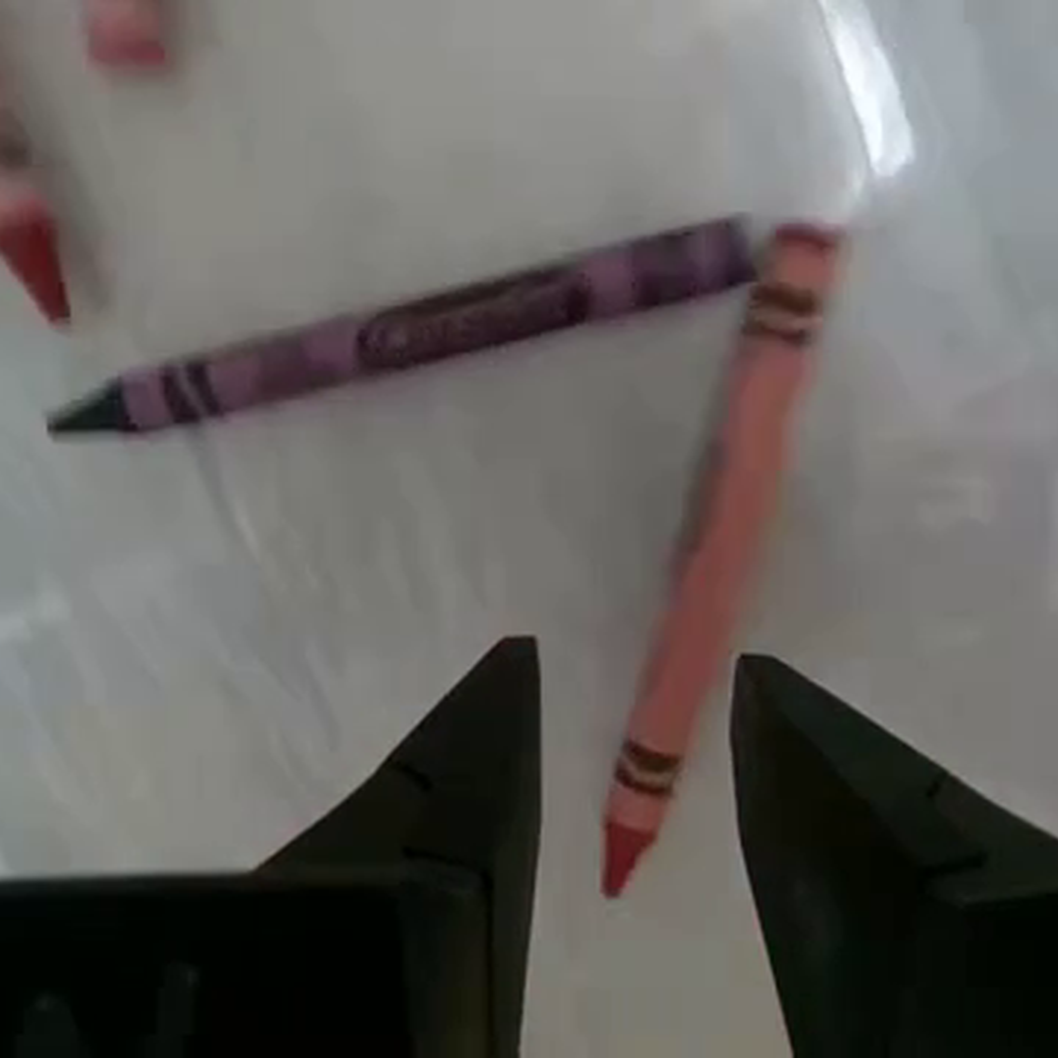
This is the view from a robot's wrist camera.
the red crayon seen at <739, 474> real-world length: 8.8 cm.
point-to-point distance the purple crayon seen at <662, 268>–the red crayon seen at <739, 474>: 2.7 cm.
